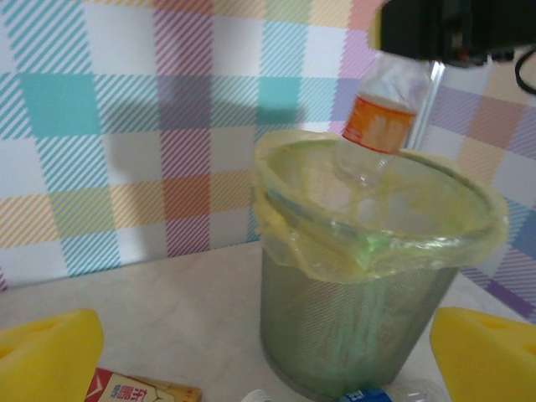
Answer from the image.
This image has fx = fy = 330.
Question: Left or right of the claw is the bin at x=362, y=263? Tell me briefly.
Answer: Right, no doubt.

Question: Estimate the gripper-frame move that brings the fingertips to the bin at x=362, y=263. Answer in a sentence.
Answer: It's 8.5 cm to the right, 9.8 cm down and 16.2 cm forward.

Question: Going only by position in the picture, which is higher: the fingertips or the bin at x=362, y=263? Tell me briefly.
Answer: The bin at x=362, y=263 is higher in the picture.

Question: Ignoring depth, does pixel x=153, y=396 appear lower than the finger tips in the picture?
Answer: Yes.

